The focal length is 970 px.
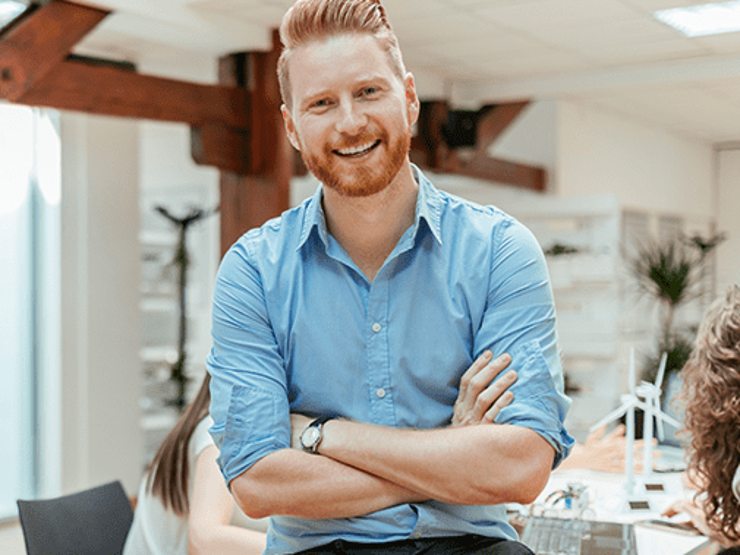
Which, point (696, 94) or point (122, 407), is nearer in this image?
point (122, 407)

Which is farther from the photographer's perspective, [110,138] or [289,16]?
[110,138]

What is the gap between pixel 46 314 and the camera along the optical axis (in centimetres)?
542

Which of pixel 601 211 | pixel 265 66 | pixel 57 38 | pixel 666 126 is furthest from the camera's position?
pixel 666 126

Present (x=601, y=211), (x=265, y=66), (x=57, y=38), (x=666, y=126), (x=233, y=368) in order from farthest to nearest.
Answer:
1. (x=666, y=126)
2. (x=601, y=211)
3. (x=265, y=66)
4. (x=57, y=38)
5. (x=233, y=368)

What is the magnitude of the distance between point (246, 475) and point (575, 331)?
20.2ft

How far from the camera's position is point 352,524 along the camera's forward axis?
4.74ft

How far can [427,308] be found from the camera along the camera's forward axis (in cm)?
148

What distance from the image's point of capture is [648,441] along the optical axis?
320 centimetres

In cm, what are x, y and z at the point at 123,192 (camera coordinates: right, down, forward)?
(-145, -50, 567)

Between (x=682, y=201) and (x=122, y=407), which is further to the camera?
(x=682, y=201)

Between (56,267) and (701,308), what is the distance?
695 cm

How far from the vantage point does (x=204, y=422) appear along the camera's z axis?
2.32 metres

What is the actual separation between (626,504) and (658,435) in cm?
114

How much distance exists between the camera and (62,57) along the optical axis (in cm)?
416

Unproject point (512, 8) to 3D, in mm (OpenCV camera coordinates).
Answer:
(710, -1347, 4864)

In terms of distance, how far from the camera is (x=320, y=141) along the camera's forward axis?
4.74ft

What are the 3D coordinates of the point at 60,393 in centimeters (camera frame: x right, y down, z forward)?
(-173, 65, 538)

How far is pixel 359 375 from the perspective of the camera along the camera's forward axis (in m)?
1.47

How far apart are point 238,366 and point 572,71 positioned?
17.7 ft

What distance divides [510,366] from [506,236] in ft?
0.67

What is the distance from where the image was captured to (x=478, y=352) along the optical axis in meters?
1.49

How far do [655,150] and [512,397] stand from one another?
8.31 metres
